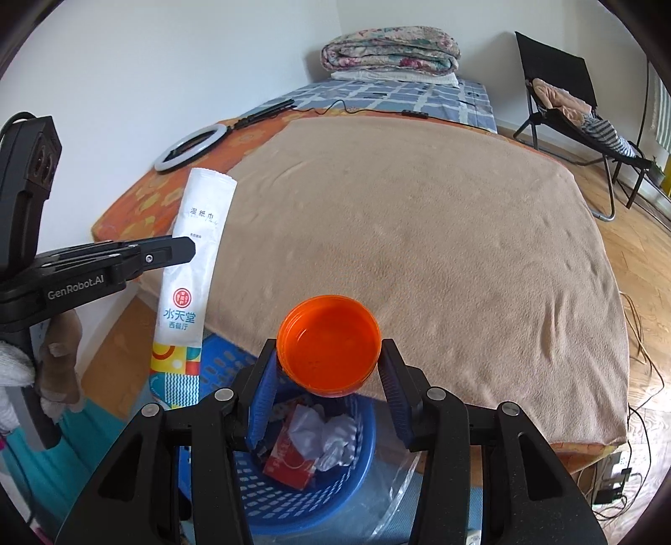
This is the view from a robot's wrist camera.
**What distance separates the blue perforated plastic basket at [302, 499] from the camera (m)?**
0.259 meters from the camera.

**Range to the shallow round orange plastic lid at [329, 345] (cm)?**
Looks like 11.4 centimeters.

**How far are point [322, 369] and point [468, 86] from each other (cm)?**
It comes to 155.1 centimeters.

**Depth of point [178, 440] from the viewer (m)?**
The depth is 0.059 meters.

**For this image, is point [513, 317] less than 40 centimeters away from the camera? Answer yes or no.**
yes

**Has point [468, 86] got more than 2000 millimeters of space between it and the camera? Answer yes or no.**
no

